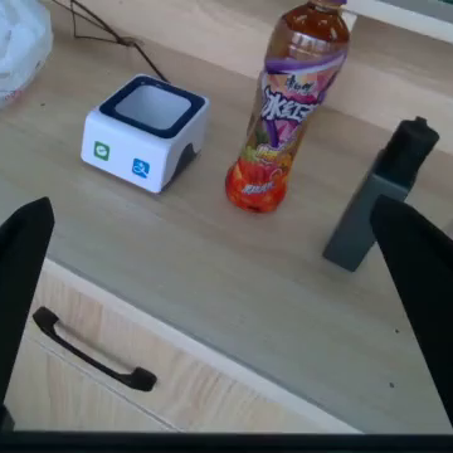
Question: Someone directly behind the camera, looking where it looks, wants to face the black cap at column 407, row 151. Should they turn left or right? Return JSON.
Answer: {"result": "right"}

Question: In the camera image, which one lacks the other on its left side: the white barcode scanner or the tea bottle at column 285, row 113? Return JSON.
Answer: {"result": "the white barcode scanner"}

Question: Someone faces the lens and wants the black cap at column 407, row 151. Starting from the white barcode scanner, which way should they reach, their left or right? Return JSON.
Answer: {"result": "left"}

